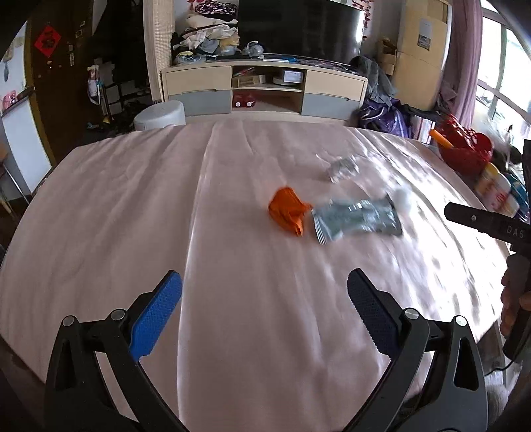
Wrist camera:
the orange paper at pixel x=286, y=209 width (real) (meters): 0.038
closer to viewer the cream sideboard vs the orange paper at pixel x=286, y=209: orange paper
